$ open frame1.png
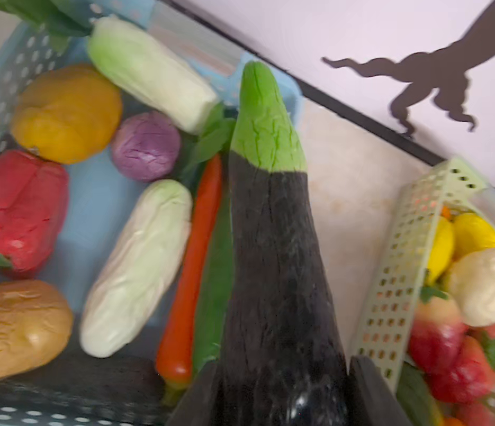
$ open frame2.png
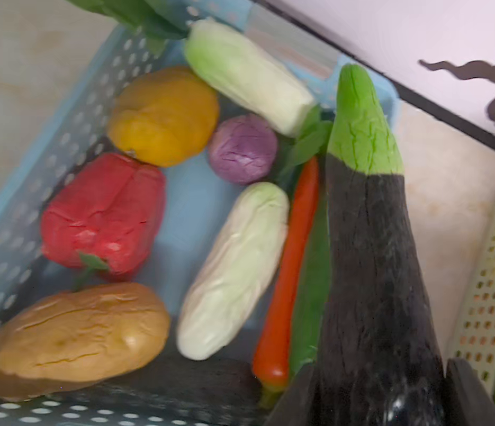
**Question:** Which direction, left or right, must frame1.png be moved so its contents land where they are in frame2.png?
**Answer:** right

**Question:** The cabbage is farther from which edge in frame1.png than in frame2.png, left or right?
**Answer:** right

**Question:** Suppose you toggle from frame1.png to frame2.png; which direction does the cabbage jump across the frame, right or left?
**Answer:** right

